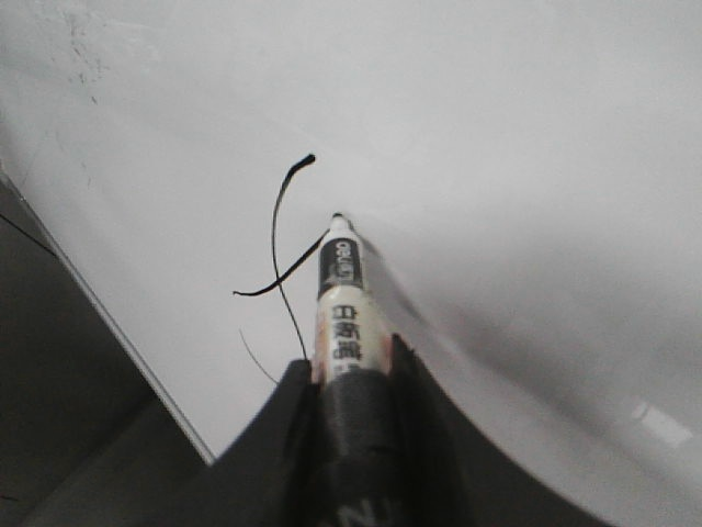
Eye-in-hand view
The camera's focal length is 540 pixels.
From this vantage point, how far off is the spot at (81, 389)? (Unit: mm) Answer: 1091 millimeters
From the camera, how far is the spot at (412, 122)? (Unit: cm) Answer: 16 centimeters
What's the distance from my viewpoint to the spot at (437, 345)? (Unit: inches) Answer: 7 inches
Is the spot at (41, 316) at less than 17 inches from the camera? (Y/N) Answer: N
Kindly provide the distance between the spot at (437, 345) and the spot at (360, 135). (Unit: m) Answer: 0.08 meters
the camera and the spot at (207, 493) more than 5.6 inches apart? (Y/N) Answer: N
